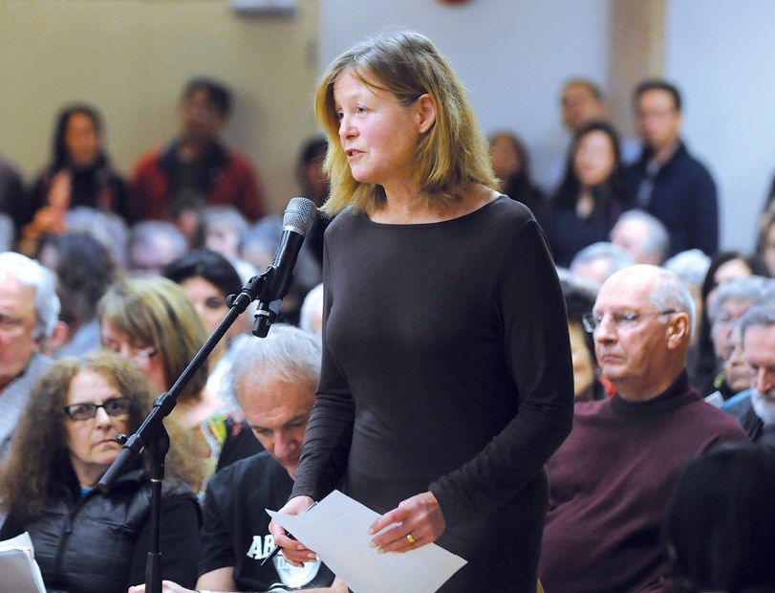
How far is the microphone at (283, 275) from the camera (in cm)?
456.1
